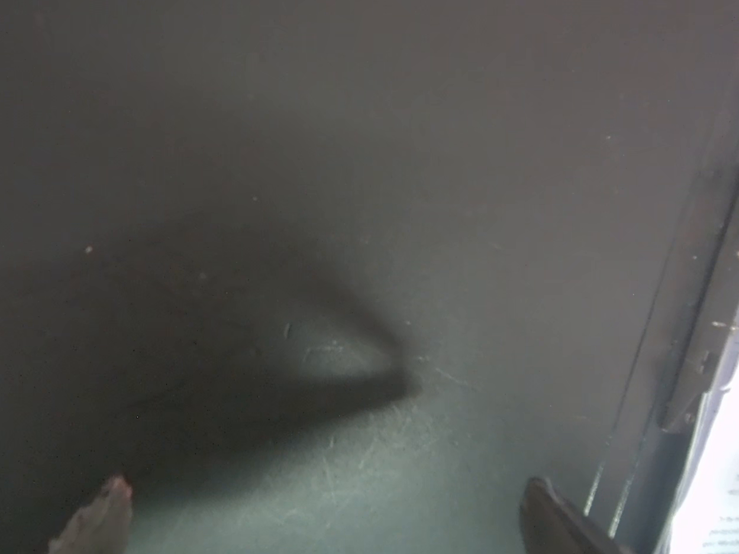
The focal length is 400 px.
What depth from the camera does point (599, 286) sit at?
141mm

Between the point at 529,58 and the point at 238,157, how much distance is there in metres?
0.083

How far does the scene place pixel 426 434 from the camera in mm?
124

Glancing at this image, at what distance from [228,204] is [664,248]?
147 mm

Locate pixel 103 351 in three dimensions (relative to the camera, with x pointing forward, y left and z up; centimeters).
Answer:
(8.2, 6.0, -1.6)

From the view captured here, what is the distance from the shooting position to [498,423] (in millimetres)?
134

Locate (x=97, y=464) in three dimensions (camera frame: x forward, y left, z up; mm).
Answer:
(86, 63, -41)

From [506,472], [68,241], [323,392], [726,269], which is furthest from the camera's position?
[726,269]

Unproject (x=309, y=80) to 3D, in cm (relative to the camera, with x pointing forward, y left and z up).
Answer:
(9.1, 1.4, 4.3)

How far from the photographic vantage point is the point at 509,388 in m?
0.133

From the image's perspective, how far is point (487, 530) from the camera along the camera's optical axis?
142 millimetres

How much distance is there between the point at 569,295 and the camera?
13.6 centimetres

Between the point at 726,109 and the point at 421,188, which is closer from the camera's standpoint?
the point at 421,188

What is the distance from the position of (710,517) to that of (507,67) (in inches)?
8.15

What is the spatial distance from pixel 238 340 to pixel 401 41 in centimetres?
7.9

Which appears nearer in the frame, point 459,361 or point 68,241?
point 68,241

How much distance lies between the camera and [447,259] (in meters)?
0.115

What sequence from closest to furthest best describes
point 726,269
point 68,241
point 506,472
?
point 68,241, point 506,472, point 726,269

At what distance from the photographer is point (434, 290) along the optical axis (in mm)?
115

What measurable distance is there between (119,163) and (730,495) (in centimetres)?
26.8

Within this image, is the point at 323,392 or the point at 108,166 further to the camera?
the point at 323,392

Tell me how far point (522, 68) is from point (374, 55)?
0.143 feet

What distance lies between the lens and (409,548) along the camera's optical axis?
13.0 cm
